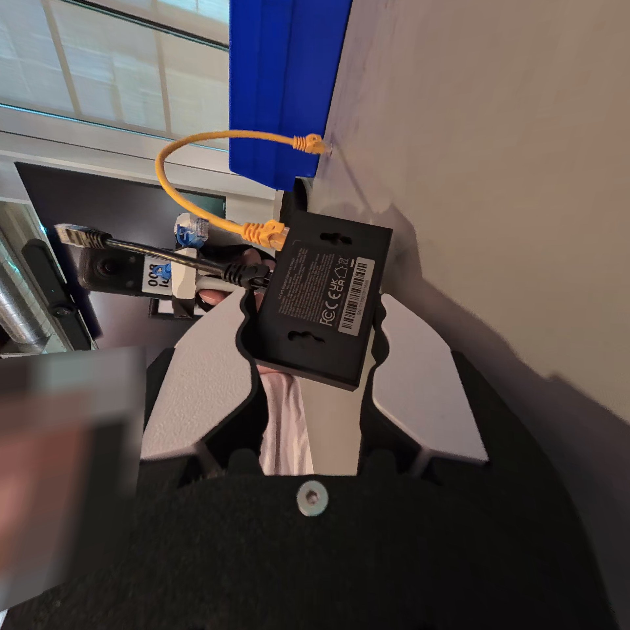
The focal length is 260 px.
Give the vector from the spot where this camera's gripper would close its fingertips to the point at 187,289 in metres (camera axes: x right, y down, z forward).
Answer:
(-0.094, -0.009, 0.054)

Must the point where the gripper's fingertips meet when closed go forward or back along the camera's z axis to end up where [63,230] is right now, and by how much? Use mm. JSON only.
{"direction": "forward", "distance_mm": 35}

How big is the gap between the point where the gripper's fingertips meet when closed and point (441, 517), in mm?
109

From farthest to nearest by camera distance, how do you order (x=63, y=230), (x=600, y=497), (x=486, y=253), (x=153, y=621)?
1. (x=63, y=230)
2. (x=486, y=253)
3. (x=600, y=497)
4. (x=153, y=621)

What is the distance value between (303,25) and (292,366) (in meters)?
0.303

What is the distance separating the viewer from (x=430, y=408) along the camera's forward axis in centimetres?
7.0

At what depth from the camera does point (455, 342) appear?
4.40 inches

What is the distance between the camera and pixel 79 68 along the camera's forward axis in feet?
6.626

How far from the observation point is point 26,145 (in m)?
2.055

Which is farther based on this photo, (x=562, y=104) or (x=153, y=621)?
(x=562, y=104)

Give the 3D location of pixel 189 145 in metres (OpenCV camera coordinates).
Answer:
(-1.141, -1.544, 2.404)

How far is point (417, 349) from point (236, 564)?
0.073m

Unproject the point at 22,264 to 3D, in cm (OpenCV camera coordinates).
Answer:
(-304.1, -52.8, 275.0)

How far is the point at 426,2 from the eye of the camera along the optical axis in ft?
0.453

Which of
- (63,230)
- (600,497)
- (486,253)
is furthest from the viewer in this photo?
(63,230)

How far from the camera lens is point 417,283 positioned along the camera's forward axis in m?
0.137

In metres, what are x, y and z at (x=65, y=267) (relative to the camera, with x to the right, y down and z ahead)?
(-1.524, -0.292, 1.615)

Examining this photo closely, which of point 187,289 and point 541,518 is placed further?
point 187,289

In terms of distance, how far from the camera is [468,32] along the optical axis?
4.37 inches

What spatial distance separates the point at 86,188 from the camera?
1384 millimetres

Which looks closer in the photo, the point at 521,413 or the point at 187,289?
the point at 521,413

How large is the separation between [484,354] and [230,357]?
0.092 m

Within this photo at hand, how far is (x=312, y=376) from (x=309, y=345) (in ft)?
0.046

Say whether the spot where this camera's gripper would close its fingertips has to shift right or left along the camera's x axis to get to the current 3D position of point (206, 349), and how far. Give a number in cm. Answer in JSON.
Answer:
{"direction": "left", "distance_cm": 3.5}

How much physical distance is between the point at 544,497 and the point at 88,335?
100.89 inches

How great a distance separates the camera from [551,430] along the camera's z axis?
0.254 ft

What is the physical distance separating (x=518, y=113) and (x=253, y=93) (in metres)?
0.256
